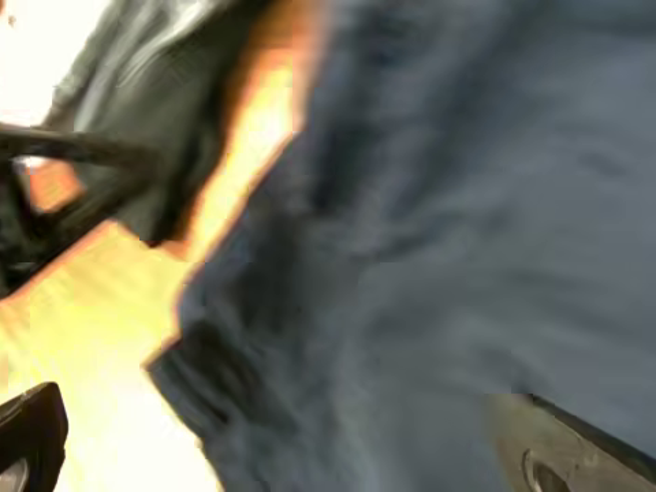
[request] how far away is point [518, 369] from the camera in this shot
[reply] Roughly 19.2 cm
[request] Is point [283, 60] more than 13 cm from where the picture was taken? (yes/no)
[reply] Yes
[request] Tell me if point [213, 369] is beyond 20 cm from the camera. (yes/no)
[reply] Yes
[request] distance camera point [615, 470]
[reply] Roughly 6.6 cm
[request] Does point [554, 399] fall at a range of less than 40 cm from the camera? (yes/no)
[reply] Yes
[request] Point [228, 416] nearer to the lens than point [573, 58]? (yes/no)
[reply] No
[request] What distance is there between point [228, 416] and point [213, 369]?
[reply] Roughly 3.0 cm
